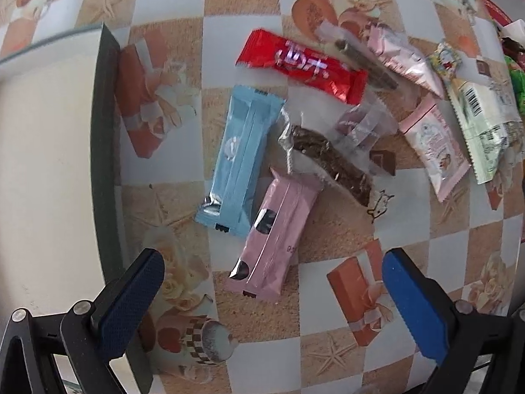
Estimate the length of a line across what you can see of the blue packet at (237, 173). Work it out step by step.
Actual span ~ 9.4 cm
Endpoints: (222, 227), (261, 91)
Span in the image = sqrt((261 - 222)**2 + (227 - 91)**2) = 141 px
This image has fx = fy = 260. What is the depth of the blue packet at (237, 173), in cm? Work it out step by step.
Distance from the camera = focal length * actual span / span in the image = 260 * 9.4 / 141 = 17.3 cm
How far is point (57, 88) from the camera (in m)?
0.152
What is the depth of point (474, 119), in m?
0.190
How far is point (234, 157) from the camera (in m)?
0.167
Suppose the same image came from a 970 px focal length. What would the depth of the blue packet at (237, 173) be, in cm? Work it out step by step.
Distance from the camera = focal length * actual span / span in the image = 970 * 9.4 / 141 = 64.7 cm
